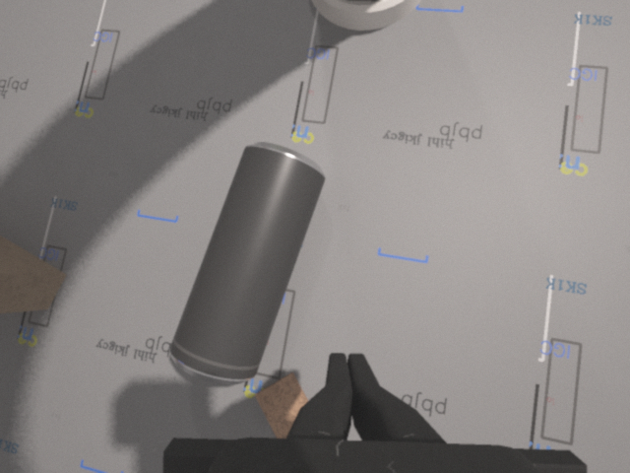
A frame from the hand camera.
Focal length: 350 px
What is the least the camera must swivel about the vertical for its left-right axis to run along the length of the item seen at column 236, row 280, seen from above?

70°

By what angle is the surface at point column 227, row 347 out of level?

28°

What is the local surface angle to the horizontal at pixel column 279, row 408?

0°

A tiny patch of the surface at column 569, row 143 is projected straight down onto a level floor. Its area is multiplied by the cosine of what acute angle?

0°

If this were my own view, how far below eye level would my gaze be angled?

79°

